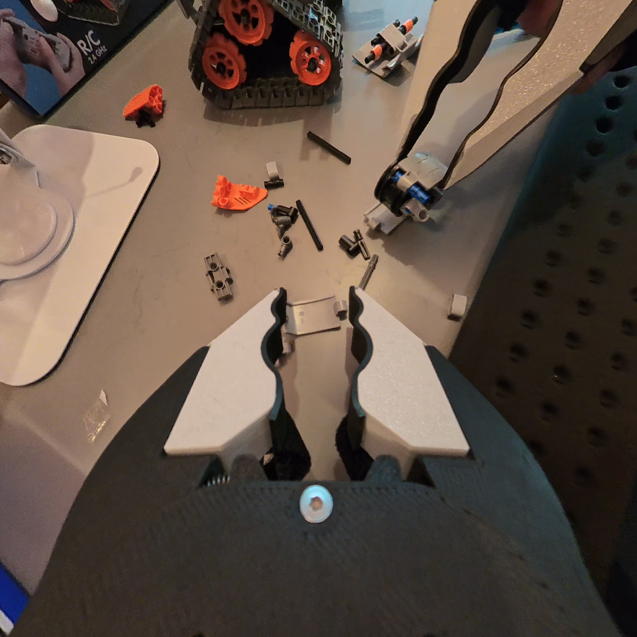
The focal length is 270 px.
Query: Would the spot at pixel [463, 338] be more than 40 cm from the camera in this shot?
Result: No.
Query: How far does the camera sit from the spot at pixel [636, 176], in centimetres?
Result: 17.0 cm.
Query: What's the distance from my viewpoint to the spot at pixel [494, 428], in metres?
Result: 0.066 m.
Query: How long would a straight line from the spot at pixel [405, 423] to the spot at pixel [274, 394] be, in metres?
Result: 0.036 m.
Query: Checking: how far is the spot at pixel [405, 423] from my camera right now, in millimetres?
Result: 68 mm.
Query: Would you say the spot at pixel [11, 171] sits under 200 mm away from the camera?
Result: No.
